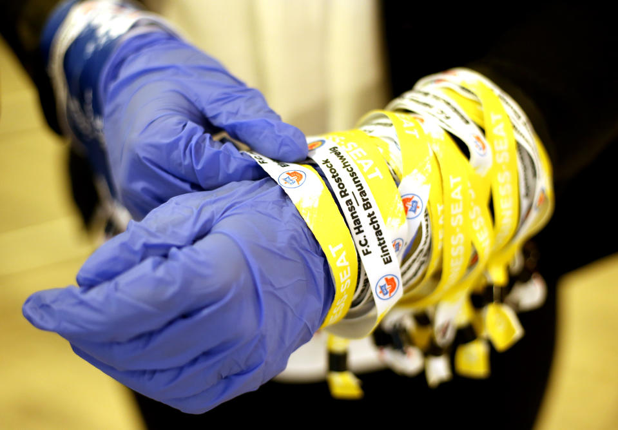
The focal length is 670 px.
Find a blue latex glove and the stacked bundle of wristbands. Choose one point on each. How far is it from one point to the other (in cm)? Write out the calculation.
Blue latex glove: at (196, 297), depth ~ 22.7 cm
Stacked bundle of wristbands: at (426, 225), depth ~ 27.5 cm
Offset across the image ~ 8.9 cm
Depth offset = 27.5 - 22.7 = 4.8 cm
Distance = sqrt(offset across the image**2 + depth offset**2) = sqrt(8.9**2 + 4.8**2) = 10.1 cm
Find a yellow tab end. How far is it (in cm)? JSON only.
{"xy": [502, 326], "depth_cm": 32.8}
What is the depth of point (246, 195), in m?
0.263
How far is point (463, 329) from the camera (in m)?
0.331
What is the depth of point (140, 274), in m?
0.225
